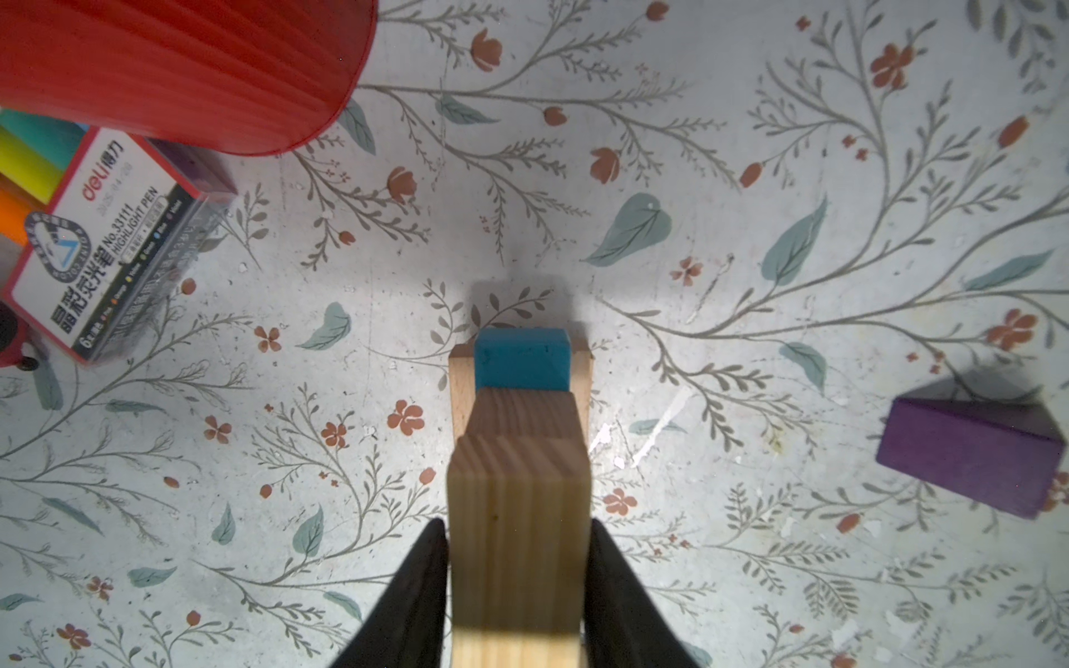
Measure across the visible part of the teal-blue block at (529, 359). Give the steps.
Actual size ≈ 2.9 cm
Edges: (474, 359), (570, 359)
Size in pixels = 570 - 474 = 96 px
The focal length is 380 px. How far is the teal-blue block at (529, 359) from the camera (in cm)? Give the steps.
Distance from the camera = focal length · actual size / size in pixels = 380 · 2.9 / 96 = 11.5 cm
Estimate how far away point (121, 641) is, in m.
0.222
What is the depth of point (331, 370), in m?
0.167
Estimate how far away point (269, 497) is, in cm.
18.7
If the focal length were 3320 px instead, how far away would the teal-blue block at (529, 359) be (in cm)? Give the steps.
Distance from the camera = focal length · actual size / size in pixels = 3320 · 2.9 / 96 = 100.3 cm
